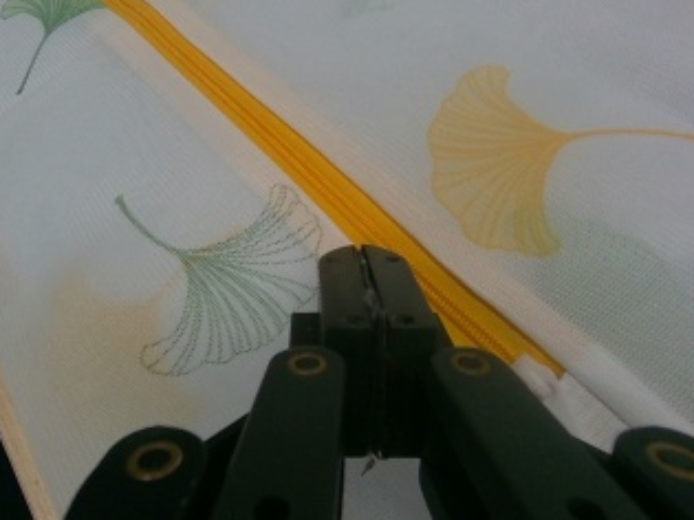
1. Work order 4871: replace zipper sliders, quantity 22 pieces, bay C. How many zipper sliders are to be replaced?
The work order calls for 22 pieces.
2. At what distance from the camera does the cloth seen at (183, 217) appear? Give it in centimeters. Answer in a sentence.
I'd estimate 12.3 cm.
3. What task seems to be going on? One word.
Unzipping
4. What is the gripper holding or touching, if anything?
The gripper's jaws are closed, with a small dark piece visible at the gap, and it's unclear whether they hold anything else.
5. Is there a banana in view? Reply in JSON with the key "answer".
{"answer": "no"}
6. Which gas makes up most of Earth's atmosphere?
Nitrogen makes up most of Earth's atmosphere.
